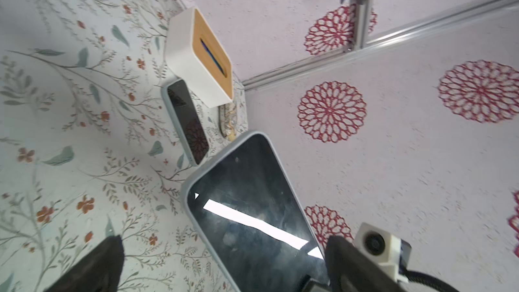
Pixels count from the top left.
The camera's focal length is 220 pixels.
how far left or right do the fingers have to go to be in line with the phone at [241, 204]
Reply in plain English.
Answer:
Probably 0.3 in right.
Compute the distance along the gripper's forward axis from the finger tips to the phone at [241, 204]. Reply in plain English.
Answer:
Something like 1.6 in.
